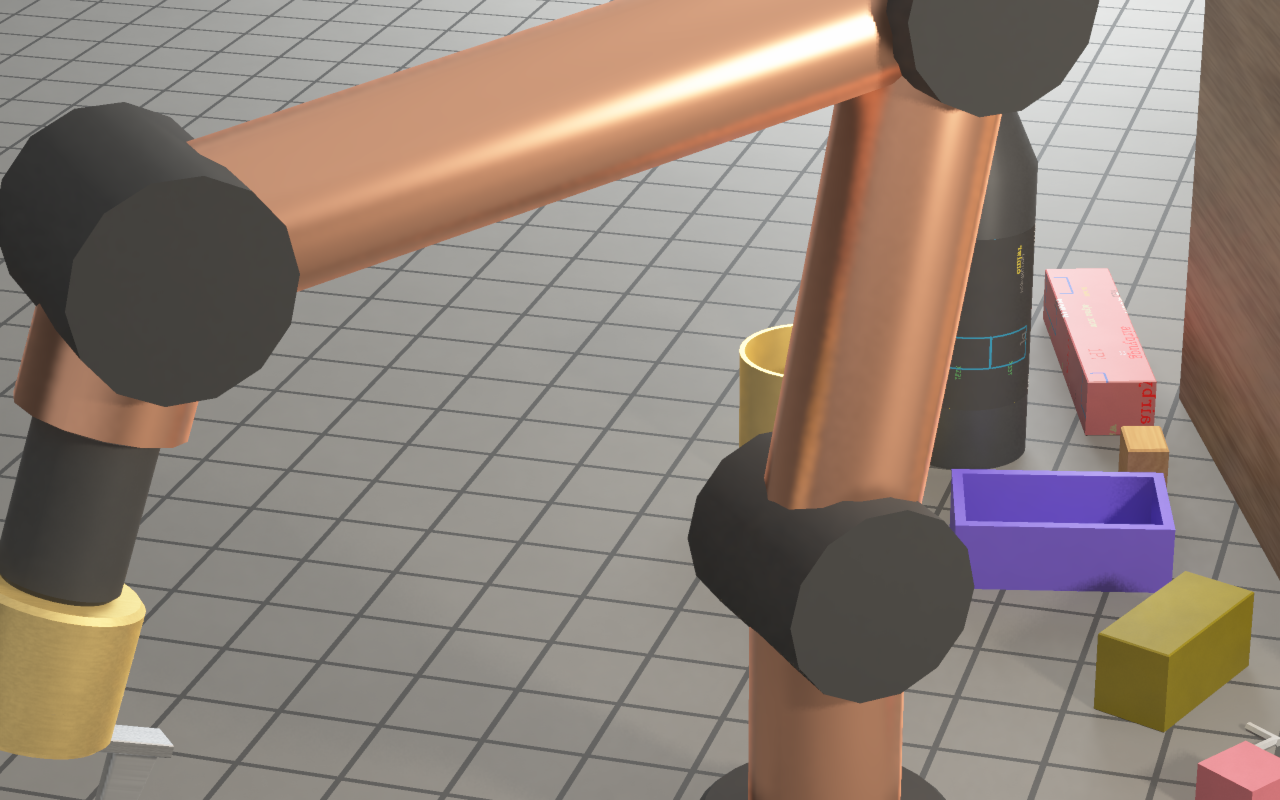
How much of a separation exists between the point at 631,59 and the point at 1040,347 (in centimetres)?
87.8

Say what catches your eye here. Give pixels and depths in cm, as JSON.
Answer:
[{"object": "box", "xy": [1098, 351], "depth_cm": 199.5}]

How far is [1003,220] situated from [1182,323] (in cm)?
32.2

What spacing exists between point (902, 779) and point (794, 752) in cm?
9.5

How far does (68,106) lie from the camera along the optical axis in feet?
8.495

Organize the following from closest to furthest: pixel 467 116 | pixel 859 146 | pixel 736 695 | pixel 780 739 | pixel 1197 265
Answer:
pixel 467 116
pixel 859 146
pixel 780 739
pixel 736 695
pixel 1197 265

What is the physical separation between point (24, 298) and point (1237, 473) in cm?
85.7

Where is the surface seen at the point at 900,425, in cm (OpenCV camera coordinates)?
(11.4, 1.1, 138.0)

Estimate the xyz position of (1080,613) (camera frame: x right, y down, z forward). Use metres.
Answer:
(0.244, 0.119, 1.745)

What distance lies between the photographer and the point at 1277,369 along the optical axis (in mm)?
1771

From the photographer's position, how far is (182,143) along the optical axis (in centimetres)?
123.6

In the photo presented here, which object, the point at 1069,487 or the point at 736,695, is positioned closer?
the point at 736,695

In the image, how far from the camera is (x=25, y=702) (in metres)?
1.245

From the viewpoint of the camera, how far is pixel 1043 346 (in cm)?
210.0

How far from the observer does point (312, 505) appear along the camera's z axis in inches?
74.08

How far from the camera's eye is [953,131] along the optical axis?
1.336 meters

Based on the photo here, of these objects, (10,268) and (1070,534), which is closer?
(10,268)

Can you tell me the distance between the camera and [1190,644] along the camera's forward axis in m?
1.620
